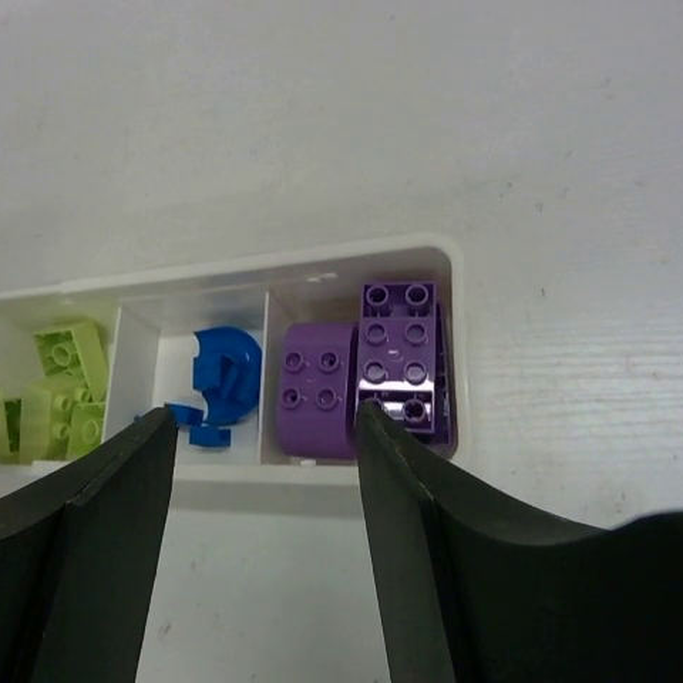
**Question:** Leave the rightmost of the two items and take the other. Which one gets taken, the tiny blue brick at pixel 211,437 or the purple lego at pixel 315,409?
**Answer:** The tiny blue brick.

**Question:** Which way, leftward or rightward in the camera's view, must the tiny blue brick at pixel 211,437 be slid to knock into the purple lego at pixel 315,409?
**Answer:** Rightward.

